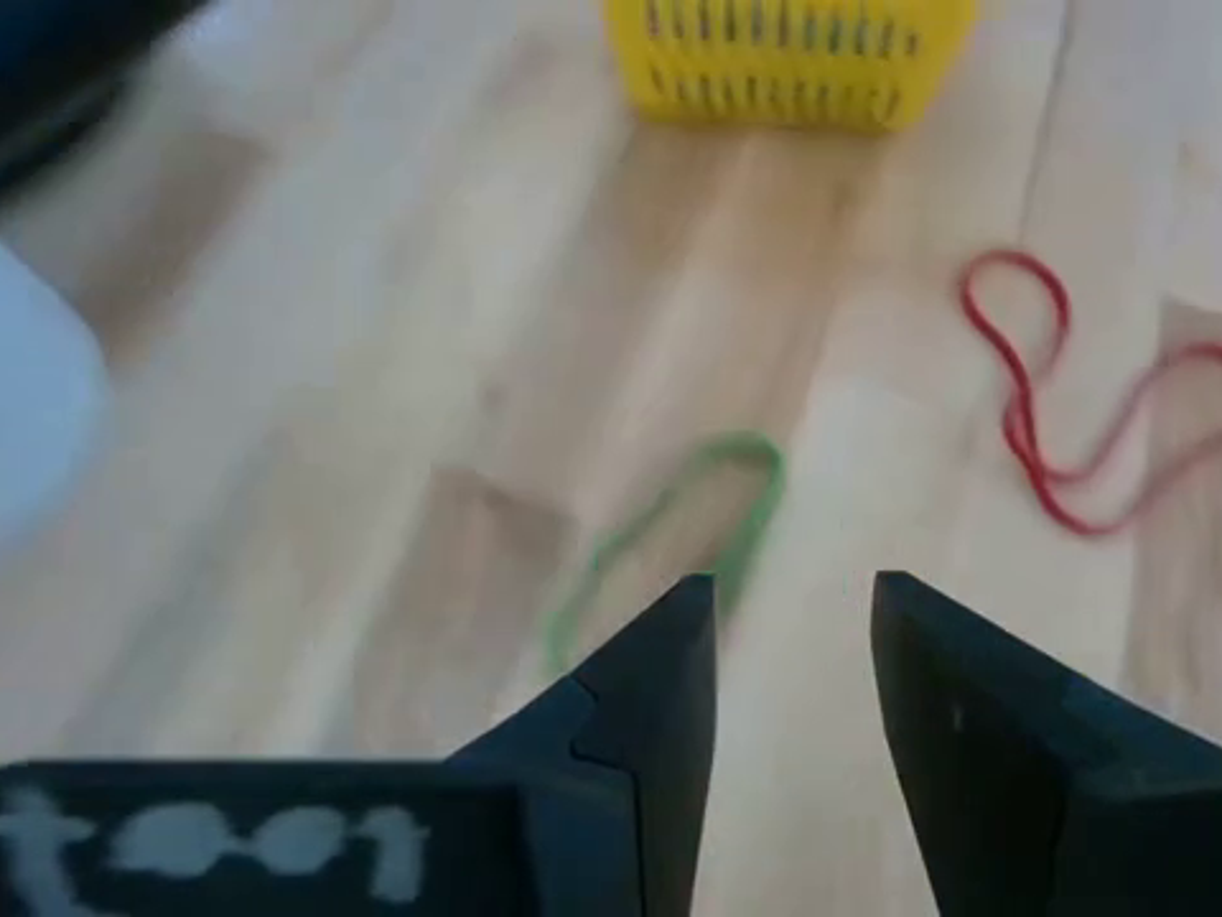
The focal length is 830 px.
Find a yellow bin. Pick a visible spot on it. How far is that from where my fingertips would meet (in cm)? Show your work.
Where the fingertips would meet: at (802, 612), depth ≈ 11.0 cm
Yellow bin: at (767, 62), depth ≈ 23.5 cm
Ahead = object depth − fingertip depth = 23.5 − 11.0 = 12.5 cm
Right of the fingertips ≈ 0.2 cm
Down from the fingertips ≈ -13.5 cm
Distance = √(ahead² + right² + down²) = √(12.5² + 0.2² + (-13.5)²) = 18.4 cm
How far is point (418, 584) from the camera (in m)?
0.193
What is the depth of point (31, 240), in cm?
23.2
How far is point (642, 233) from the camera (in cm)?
24.0
